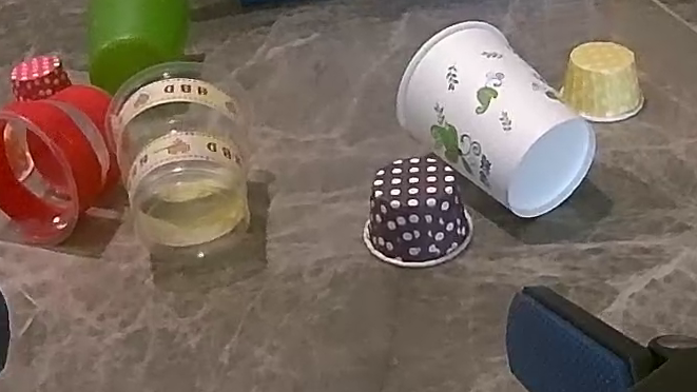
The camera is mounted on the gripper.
Imagine someone sliding the white cup at pixel x=470, y=98 over to the green cup at pixel x=137, y=13. Right or left, in the image?
Options: right | left
left
In camera depth, does carrying the white cup at pixel x=470, y=98 to the green cup at pixel x=137, y=13 take it farther from the lens or closer to the lens?
Options: closer | farther
farther
I'm curious, is the white cup at pixel x=470, y=98 wider than 0.093 m?
Options: No | Yes
No
In image coordinates, must the green cup at pixel x=137, y=13 move up or down to reach the white cup at pixel x=470, y=98?
Options: down | up
down
